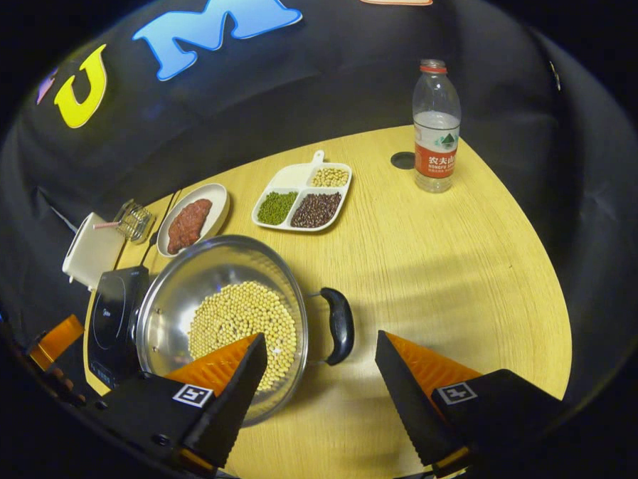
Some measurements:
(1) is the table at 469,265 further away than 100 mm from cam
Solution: yes
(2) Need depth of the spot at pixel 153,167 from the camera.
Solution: about 52.2 cm
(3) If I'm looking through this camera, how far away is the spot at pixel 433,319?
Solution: about 21.3 cm
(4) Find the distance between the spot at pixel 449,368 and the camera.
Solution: about 8.2 cm
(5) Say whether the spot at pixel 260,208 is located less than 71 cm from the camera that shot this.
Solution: yes
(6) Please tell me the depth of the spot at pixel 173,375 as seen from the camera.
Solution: about 7.4 cm
